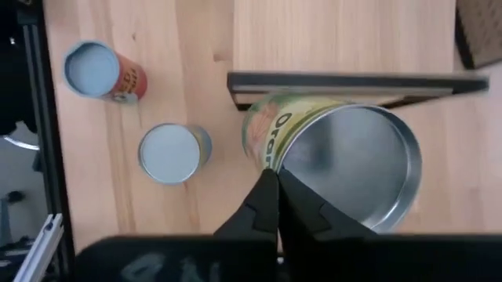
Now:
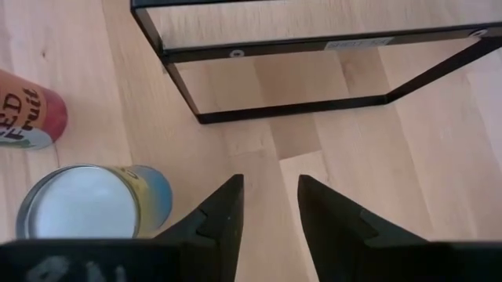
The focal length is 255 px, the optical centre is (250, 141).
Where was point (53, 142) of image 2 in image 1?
[138, 100]
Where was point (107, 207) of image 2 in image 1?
[185, 147]
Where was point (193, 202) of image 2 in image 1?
[225, 153]
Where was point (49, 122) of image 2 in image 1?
[138, 88]
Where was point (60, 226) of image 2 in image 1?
[160, 154]
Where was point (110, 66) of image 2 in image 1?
[177, 51]
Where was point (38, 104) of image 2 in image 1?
[136, 77]
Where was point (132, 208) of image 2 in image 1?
[198, 150]
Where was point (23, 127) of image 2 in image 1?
[127, 91]
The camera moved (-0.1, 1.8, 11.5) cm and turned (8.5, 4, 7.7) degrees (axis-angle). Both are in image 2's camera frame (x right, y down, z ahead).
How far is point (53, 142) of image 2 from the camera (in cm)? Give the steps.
Match in image 1: (138, 100)
Lens distortion: small
Corrected for the turn = (138, 100) rotated by (-8.5, -4, -7.7) degrees = (115, 154)
Disparity in x = 115 − 53 = 62 px
Pixels from centre = 115 − 250 = -135 px
Depth = (focal length × move right − pixels from centre × move ahead) ÷ disparity = (255 × (-0.1) − (-135) × 11.5) ÷ 62 = (-25.5 − (-1552.5)) ÷ 62 = 1527 ÷ 62 = 24.6 cm
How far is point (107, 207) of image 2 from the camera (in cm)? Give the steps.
Match in image 1: (185, 147)
Lens distortion: small
Corrected for the turn = (185, 147) rotated by (-8.5, -4, -7.7) degrees = (168, 196)
Disparity in x = 168 − 107 = 61 px
Pixels from centre = 168 − 250 = -82 px
Depth = (focal length × move right − pixels from centre × move ahead) ÷ disparity = (255 × (-0.1) − (-82) × 11.5) ÷ 61 = (-25.5 − (-943)) ÷ 61 = 917.5 ÷ 61 = 15.0 cm
